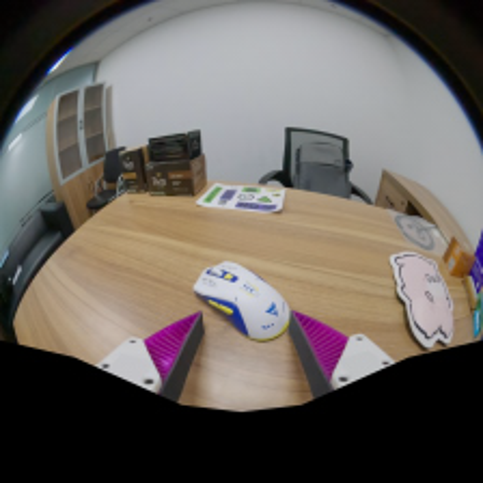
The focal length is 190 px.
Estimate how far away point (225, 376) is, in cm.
15.0
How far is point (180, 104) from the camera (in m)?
1.397
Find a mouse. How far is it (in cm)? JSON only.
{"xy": [253, 305], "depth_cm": 18.8}
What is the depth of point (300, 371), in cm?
14.9
